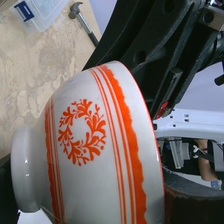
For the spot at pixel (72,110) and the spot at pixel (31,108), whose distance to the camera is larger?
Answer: the spot at pixel (31,108)
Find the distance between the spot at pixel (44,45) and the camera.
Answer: 37.9 centimeters
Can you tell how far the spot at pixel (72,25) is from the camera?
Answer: 47.9 centimeters
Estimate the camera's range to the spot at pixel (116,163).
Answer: 7.2 centimeters
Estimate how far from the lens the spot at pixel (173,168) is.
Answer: 140.7 centimeters
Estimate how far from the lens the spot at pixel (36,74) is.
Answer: 35.4 centimeters
